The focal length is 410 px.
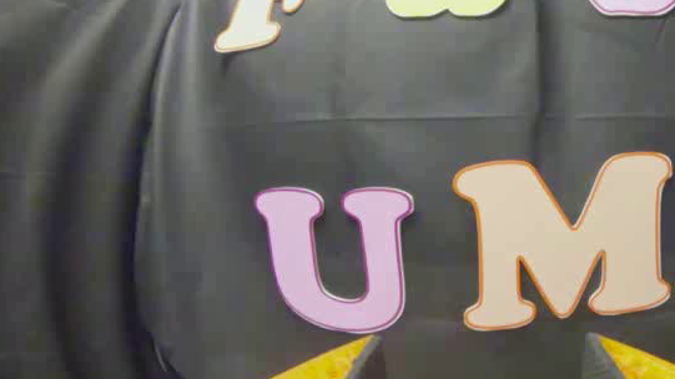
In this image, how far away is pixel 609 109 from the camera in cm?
53.6

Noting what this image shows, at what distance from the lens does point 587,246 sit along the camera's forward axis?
537mm

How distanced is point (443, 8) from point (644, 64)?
0.39 meters

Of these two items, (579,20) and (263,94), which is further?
(263,94)

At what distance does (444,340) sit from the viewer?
2.034 ft

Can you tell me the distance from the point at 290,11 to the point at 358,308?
681 mm

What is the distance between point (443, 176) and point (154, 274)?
0.71m

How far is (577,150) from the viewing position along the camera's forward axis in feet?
1.81

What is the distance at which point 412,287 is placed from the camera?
0.64 meters

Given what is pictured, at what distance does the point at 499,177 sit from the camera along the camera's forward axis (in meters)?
0.58

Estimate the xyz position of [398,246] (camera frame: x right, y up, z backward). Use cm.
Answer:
(9.6, -10.5, -65.0)

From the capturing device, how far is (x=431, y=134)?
640mm

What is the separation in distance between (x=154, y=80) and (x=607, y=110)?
3.280ft

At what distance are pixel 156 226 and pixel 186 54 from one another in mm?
447

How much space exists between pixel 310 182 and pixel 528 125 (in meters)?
0.39

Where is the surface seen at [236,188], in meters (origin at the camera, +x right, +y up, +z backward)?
(-0.202, 0.000, -0.793)

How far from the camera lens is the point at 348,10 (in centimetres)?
74.3

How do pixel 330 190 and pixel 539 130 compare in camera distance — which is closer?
pixel 539 130

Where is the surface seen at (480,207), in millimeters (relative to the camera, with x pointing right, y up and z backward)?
(216, -33, -594)

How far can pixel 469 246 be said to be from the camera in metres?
0.61

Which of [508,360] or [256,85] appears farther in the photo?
[256,85]
